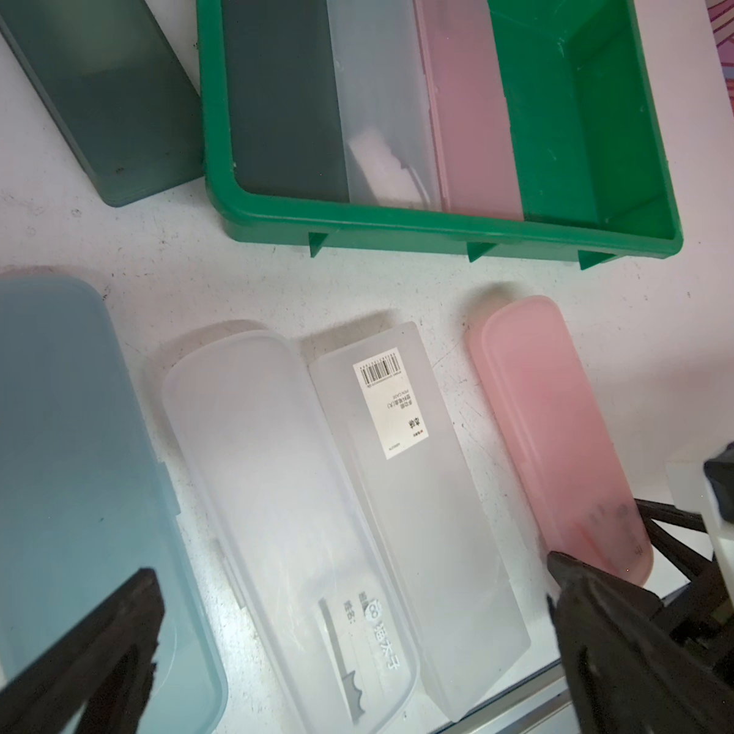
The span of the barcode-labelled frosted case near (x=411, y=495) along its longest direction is 21.0 cm.
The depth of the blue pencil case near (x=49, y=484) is 17.7 cm.
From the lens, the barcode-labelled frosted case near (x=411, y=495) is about 24.3 cm away.
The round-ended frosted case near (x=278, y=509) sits 21.9 cm from the camera.
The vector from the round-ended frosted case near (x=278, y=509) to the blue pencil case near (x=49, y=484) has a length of 10.3 cm.
